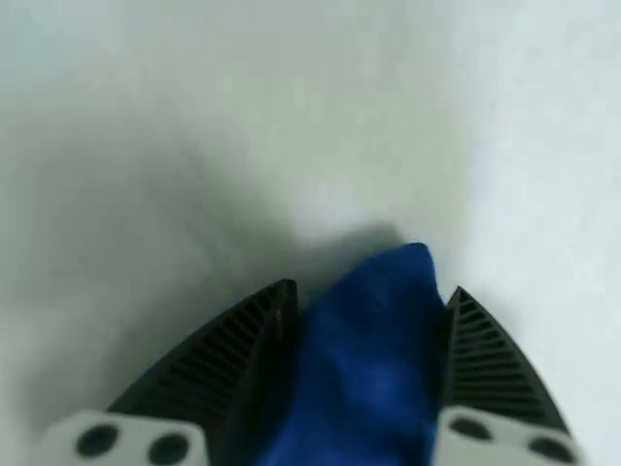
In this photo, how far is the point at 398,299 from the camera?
0.114 meters

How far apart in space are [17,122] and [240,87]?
5.4 cm

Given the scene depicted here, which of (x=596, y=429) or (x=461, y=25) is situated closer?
(x=461, y=25)

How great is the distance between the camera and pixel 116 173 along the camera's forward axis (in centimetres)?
11.1

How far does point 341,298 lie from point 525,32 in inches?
3.18

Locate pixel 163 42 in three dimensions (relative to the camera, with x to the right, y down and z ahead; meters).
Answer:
(-0.037, -0.045, 0.103)

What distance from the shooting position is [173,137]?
4.29 inches

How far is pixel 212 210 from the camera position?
115 mm

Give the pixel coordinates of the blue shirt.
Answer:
(374, 360)

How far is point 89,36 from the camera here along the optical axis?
10.2 cm

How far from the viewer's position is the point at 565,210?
0.400ft

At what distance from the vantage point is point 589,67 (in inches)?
4.38

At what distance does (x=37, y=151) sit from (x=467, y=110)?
108 millimetres

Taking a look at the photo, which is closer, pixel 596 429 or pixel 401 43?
pixel 401 43

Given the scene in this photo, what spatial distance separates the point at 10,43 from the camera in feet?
0.331

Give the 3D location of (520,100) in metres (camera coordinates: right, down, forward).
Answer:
(0.051, -0.034, 0.112)

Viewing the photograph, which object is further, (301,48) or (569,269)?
(569,269)

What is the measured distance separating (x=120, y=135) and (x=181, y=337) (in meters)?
0.057
